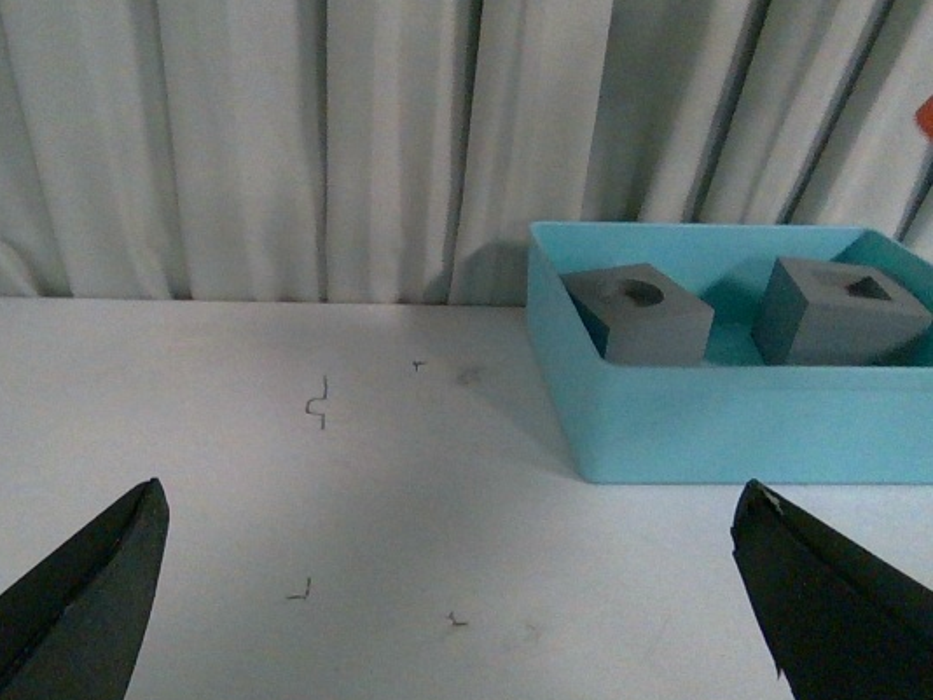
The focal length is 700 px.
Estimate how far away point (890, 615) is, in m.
0.073
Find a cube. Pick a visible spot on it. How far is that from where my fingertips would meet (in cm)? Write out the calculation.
Where the fingertips would meet: at (434, 489), depth ~ 10.2 cm
Cube: at (640, 315), depth ~ 50.2 cm
Ahead = object depth - fingertip depth = 50.2 - 10.2 = 40.0 cm
Right of the fingertips ~ 18.3 cm
Down from the fingertips ~ -4.1 cm
Total distance = sqrt(ahead**2 + right**2 + down**2) = sqrt(40.0**2 + 18.3**2 + (-4.1)**2) = 44.2 cm
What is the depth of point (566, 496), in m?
0.473
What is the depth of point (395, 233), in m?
0.646
